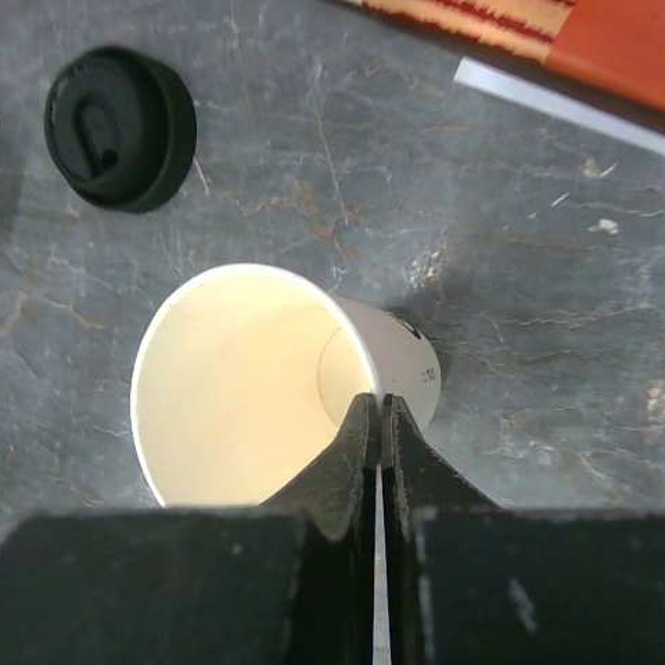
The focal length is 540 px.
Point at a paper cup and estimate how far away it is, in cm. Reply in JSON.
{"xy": [255, 360], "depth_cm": 20.5}
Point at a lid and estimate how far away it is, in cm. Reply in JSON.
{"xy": [119, 111], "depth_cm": 29.1}
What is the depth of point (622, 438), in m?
0.23
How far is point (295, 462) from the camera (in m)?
0.21
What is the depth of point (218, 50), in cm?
29.4
